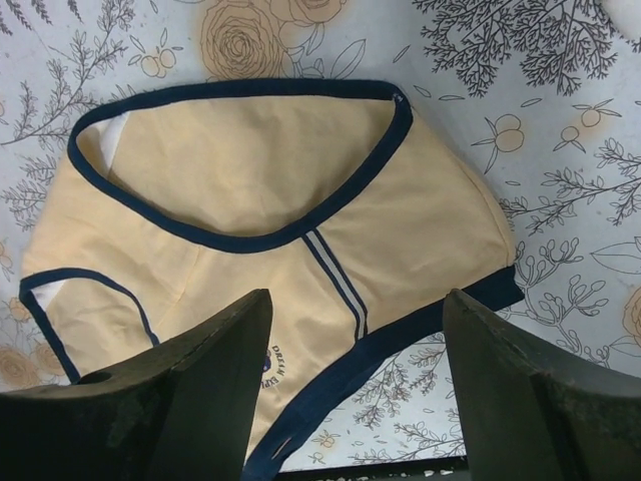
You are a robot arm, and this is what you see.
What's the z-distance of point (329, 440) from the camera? Around 257 millimeters.
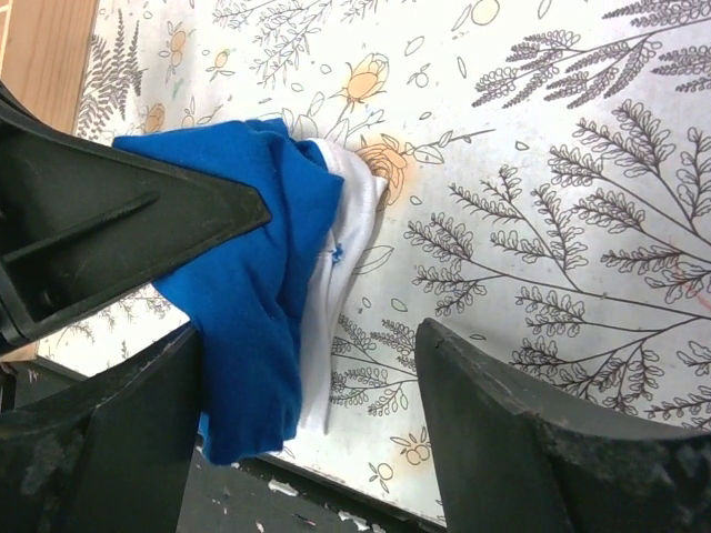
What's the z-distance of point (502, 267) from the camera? Around 151 millimeters.
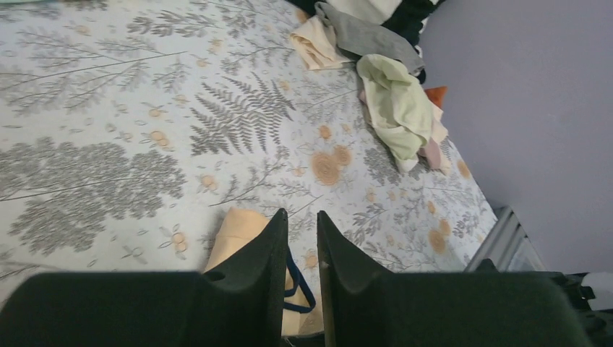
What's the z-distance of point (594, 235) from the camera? Around 595 millimeters.
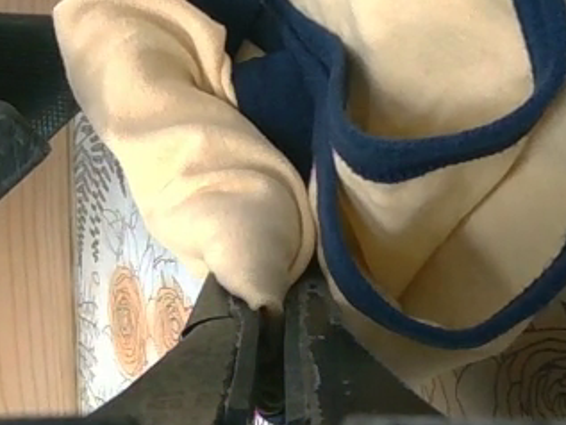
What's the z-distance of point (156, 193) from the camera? Around 142 millimeters.
